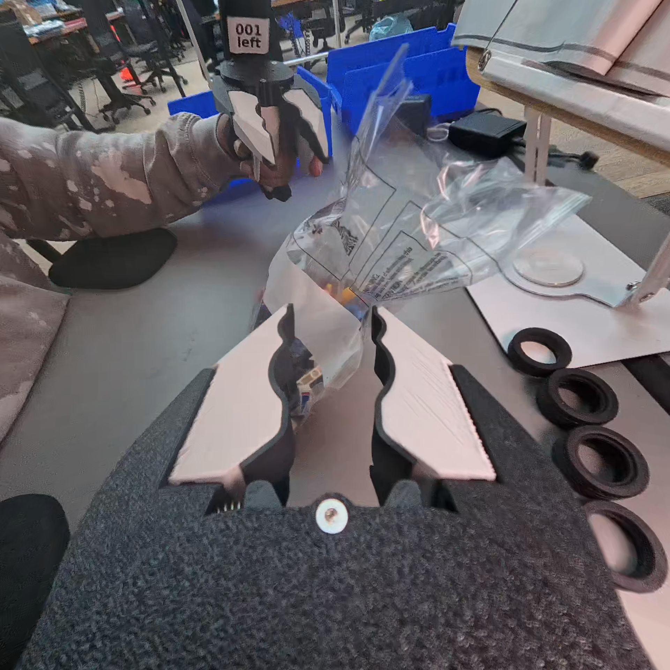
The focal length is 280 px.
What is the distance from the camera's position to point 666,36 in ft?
0.44

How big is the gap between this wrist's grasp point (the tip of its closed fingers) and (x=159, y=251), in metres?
0.37

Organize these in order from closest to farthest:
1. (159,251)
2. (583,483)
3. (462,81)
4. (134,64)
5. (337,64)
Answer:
(583,483), (159,251), (462,81), (337,64), (134,64)

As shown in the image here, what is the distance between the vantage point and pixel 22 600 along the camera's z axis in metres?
0.18

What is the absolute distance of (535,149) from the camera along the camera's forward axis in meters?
0.27

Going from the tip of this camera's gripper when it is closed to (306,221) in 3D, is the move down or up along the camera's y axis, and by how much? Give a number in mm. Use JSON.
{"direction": "up", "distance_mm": 46}

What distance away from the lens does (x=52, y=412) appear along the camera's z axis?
28.5 cm

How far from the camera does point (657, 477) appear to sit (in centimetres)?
18.5

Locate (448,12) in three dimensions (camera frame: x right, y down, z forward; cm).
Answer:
(106.9, -303.8, 264.4)

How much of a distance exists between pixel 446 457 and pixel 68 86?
589.4cm

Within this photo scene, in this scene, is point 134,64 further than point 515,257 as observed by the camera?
Yes

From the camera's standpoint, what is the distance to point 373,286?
0.14m

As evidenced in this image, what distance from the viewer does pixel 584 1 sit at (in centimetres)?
16.3

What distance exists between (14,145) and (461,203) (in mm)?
512

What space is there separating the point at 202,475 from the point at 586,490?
0.752ft

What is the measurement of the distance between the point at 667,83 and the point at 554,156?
1.225 feet

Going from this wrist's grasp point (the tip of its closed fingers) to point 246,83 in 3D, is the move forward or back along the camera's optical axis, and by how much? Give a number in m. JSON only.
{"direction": "forward", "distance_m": 0.113}

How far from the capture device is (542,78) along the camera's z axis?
0.18m

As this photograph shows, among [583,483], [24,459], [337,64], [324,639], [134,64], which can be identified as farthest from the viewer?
[134,64]

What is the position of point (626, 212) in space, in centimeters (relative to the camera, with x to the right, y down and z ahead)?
(35.0, -14.7, 33.8)

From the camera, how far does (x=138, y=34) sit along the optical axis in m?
3.71

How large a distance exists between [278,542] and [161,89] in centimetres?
610.6

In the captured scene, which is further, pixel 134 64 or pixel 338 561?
pixel 134 64

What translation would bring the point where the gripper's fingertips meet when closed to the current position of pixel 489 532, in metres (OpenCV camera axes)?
(0.029, 0.052, -0.100)

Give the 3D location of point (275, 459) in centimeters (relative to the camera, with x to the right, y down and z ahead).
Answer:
(-1.5, 3.1, 7.0)

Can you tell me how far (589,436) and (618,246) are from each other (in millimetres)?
246

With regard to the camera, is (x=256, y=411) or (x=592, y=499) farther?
(x=592, y=499)
